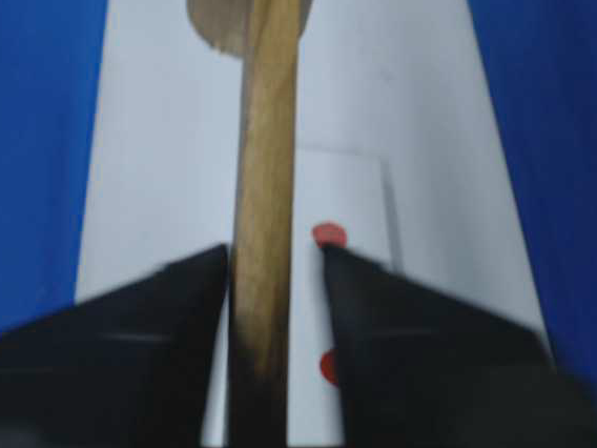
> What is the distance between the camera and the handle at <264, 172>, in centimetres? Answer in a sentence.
The handle at <264, 172> is at a depth of 13.2 centimetres.
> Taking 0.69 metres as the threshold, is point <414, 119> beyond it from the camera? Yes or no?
no
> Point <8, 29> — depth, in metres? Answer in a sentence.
The distance between the lens and point <8, 29> is 0.359 metres.
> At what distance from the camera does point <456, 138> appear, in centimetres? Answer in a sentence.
From where the picture was taken, point <456, 138> is about 39.0 centimetres away.
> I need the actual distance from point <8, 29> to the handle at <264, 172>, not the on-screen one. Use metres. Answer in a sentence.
Measured point to point, point <8, 29> and the handle at <264, 172> are 0.286 metres apart.
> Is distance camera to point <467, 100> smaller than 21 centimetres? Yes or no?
no
